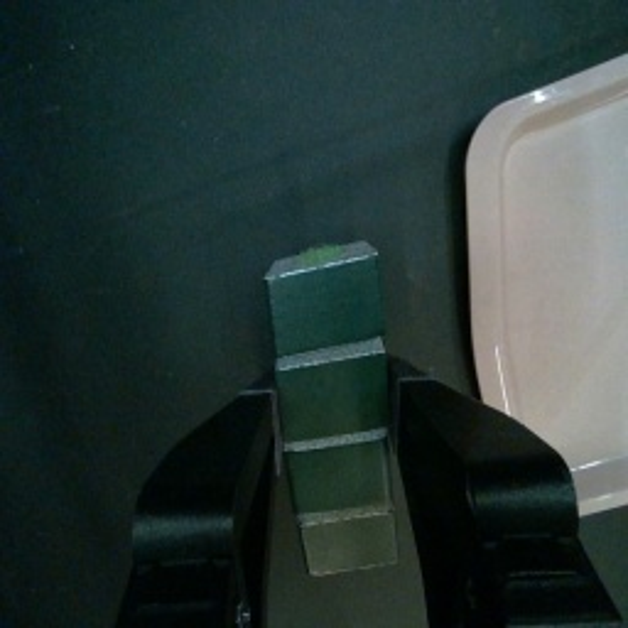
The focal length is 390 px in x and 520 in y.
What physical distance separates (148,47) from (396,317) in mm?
125

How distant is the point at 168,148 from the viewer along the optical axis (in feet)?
0.50

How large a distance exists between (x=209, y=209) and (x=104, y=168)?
0.145 ft

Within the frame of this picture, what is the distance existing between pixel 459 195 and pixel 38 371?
0.625 ft

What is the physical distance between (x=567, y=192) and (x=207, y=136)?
14.1 centimetres

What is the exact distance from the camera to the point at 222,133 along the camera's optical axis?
15.0 cm

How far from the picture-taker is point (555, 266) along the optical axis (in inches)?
6.01

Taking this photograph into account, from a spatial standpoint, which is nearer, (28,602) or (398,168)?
(398,168)

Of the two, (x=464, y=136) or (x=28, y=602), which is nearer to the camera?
(x=464, y=136)

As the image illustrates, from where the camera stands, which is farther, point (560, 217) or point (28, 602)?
point (28, 602)

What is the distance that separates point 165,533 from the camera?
7.0cm

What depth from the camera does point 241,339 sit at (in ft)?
0.54

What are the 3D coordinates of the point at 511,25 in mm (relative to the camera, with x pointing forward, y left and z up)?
(138, -71, 80)

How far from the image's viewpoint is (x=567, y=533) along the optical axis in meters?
0.07

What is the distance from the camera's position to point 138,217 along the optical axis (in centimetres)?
15.7

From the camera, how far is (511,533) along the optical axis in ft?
0.23

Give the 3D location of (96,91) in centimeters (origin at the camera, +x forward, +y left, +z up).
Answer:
(14.9, 8.5, 6.6)

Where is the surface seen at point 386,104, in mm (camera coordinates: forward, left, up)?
(145, -27, 61)

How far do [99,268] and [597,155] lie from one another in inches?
7.92

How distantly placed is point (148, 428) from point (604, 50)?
0.706ft

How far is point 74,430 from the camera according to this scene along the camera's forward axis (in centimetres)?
17.6
